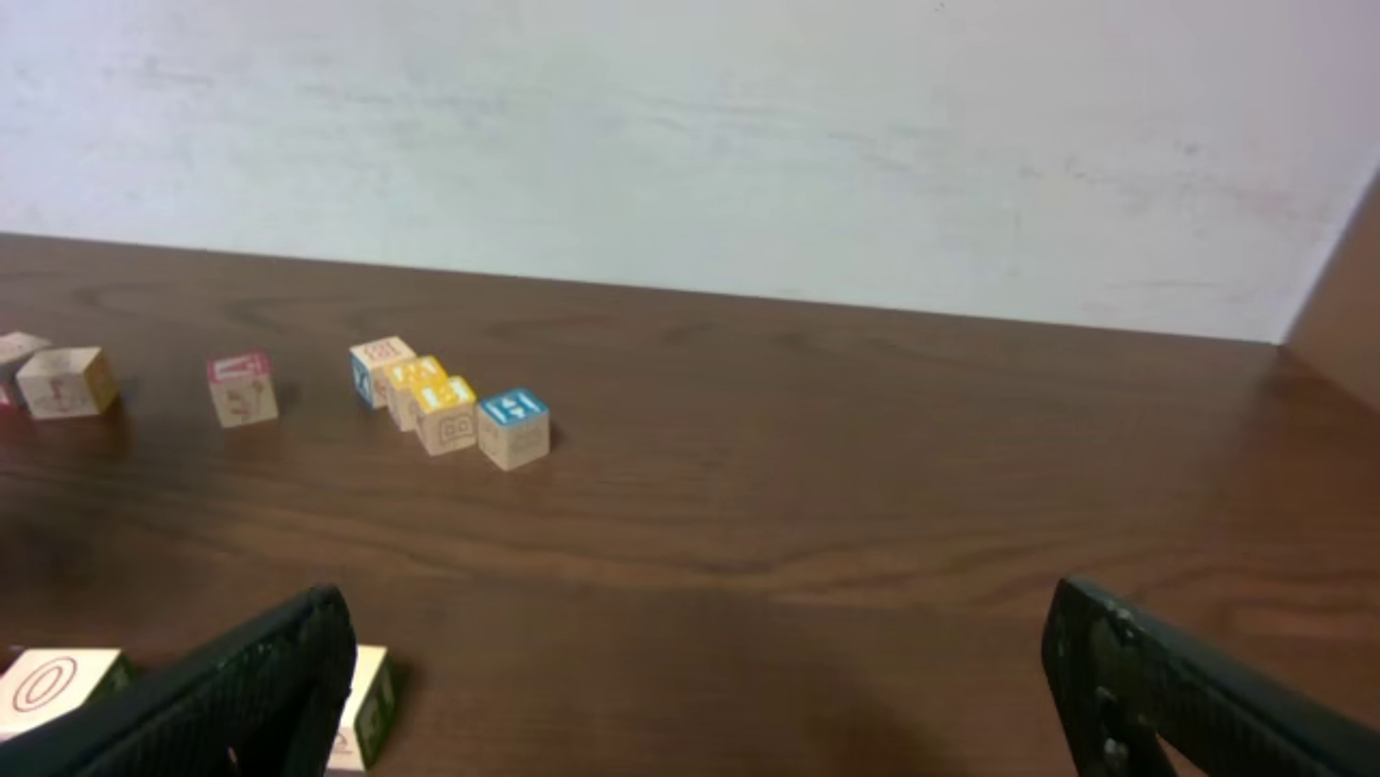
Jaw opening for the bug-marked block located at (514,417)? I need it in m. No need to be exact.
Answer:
0.04 m
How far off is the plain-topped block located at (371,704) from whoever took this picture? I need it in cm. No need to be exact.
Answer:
24 cm
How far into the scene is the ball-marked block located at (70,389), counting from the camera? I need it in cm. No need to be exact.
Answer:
38 cm
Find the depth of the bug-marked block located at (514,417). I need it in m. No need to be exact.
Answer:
0.38 m
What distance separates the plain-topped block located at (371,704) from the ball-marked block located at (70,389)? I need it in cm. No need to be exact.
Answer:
29 cm
